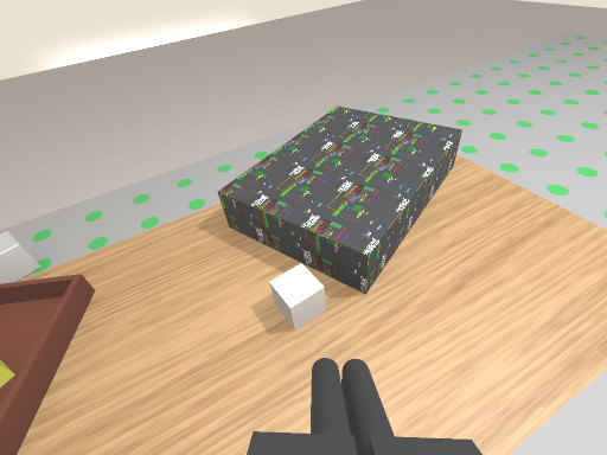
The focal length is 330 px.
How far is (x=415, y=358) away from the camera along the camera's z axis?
0.244 m

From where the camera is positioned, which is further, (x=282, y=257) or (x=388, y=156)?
(x=388, y=156)

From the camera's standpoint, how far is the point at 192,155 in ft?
5.873

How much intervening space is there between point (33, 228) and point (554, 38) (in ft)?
3.608

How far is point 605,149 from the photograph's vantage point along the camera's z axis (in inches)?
16.57

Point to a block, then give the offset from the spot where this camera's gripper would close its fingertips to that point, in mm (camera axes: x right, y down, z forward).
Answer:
(298, 295), offset (-15, 2, 154)

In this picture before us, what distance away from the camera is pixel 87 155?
1907 mm

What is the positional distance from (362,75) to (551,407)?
262.7 centimetres

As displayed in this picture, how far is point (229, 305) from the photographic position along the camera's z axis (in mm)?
295

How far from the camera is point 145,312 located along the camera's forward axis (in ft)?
0.977

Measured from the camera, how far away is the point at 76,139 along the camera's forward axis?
82.46 inches

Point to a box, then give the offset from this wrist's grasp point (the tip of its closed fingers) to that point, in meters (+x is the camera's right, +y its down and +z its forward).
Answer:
(343, 191), offset (0.028, -0.087, 0.216)

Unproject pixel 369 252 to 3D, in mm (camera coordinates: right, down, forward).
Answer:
(52, 20, 257)

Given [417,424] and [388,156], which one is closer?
[417,424]

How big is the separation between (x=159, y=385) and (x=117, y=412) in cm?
3.1

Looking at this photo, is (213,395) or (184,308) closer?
(213,395)

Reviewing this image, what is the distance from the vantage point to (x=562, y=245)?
12.22 inches

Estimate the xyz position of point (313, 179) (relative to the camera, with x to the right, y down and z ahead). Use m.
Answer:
(0.010, -0.050, 0.339)
